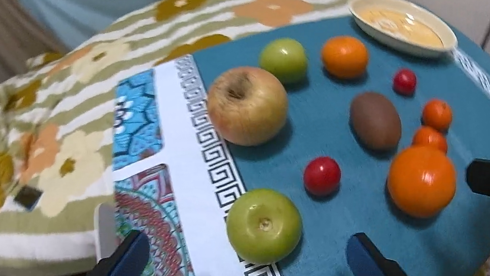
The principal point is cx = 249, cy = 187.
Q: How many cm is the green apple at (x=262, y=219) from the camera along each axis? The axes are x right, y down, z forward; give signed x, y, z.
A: (0.8, 3.4, 15.0)
